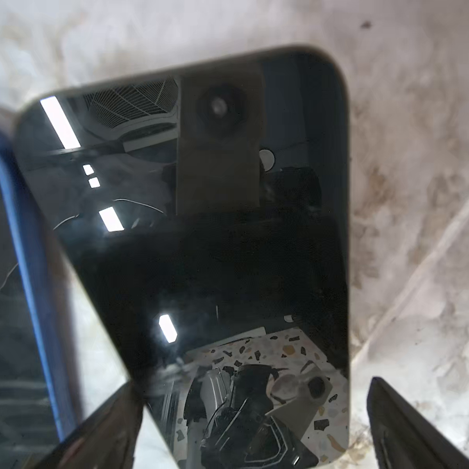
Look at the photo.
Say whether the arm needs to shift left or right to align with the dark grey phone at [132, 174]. left
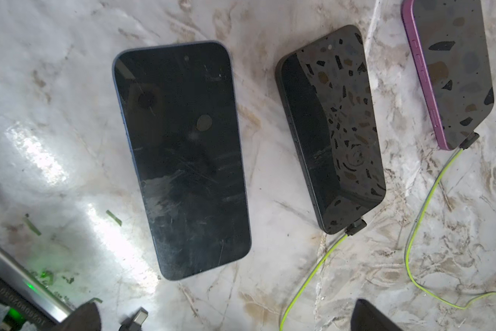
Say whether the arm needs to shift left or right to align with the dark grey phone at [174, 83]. left
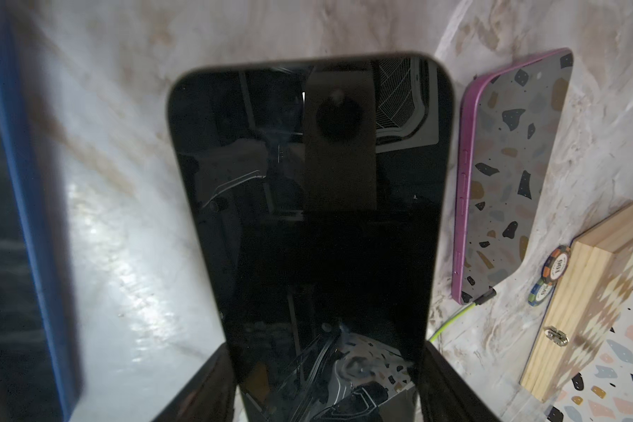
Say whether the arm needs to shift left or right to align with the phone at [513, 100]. right
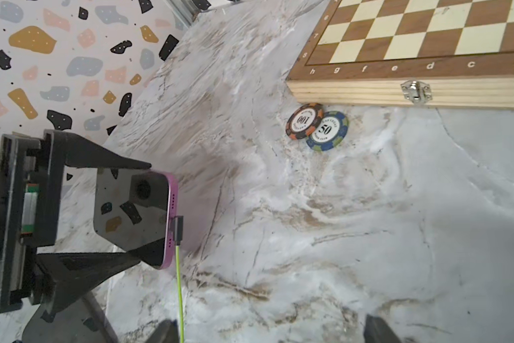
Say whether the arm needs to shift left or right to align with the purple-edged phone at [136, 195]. left
